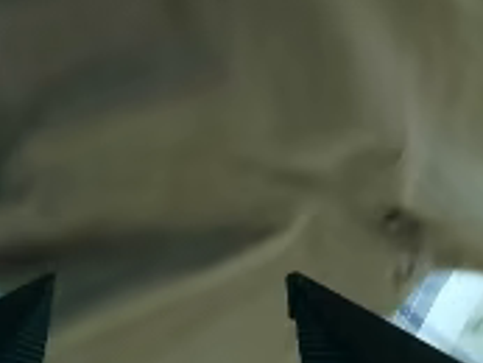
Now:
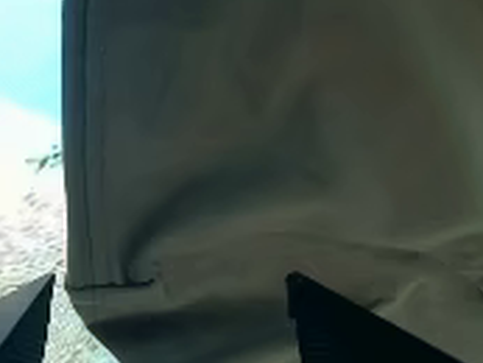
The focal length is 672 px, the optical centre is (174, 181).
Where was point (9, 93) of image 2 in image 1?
out of view
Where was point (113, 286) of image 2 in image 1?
out of view
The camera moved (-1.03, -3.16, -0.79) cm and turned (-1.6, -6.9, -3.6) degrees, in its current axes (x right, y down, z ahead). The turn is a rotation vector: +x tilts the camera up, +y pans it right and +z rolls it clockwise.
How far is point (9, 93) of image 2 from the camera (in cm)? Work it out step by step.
Match in image 1: out of view, so can't triangulate
Estimated depth ≈ 16.9 cm
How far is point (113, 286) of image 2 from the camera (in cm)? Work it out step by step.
Match in image 1: out of view, so can't triangulate
Estimated depth ≈ 20.7 cm
